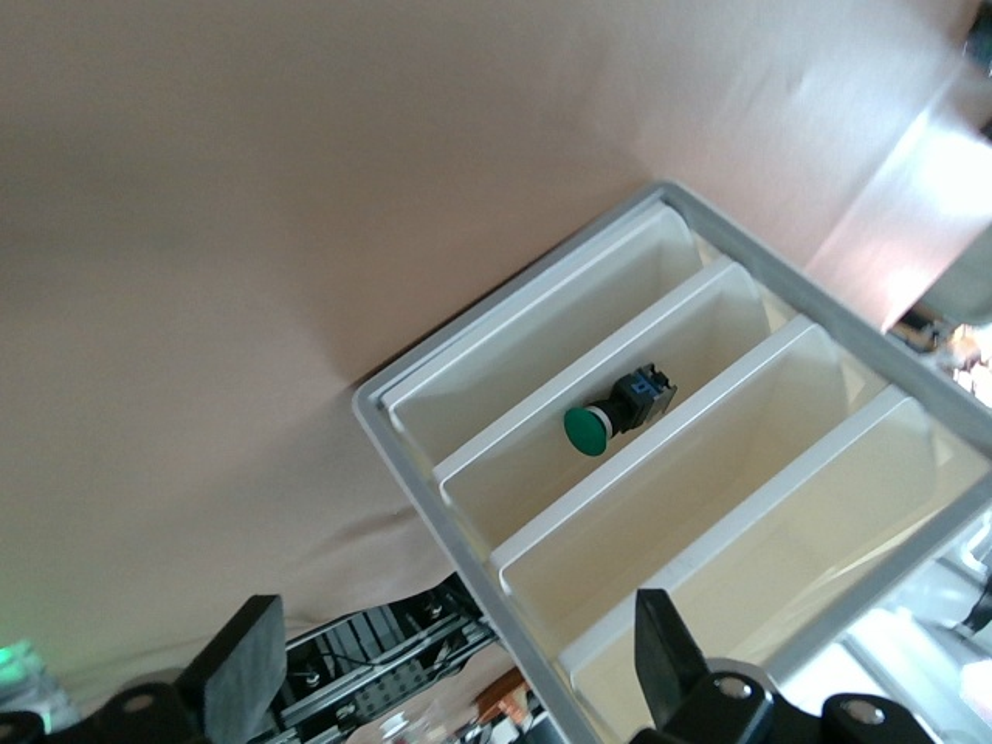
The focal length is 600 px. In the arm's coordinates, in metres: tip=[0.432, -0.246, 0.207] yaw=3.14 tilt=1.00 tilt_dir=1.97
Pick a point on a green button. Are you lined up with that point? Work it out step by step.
Green button: pixel (583, 427)
Where the gripper would land, going straight down: (221, 189)
Gap right in the picture ≈ 0.150 m
Gap up in the picture ≈ -0.209 m
Picture right, in the arm's axes = (cos(yaw), sin(yaw)) = (cos(3.14), sin(3.14)) = (-1.000, 0.002)
Picture up, in the arm's axes = (-sin(yaw), cos(yaw)) = (-0.002, -1.000)
Move = gap right × picture right + gap up × picture up = 0.150 × (-1.000, 0.002) + (-0.209) × (-0.002, -1.000) = (-0.150, 0.209) m
New position = tip + move = (0.432, -0.246) + (-0.150, 0.209) = (0.282, -0.037) m
Length of the move = √((-0.150)² + 0.209²) = 0.257 m
Lined up (within 0.02 m)? 0.257 ≥ 0.02, so no
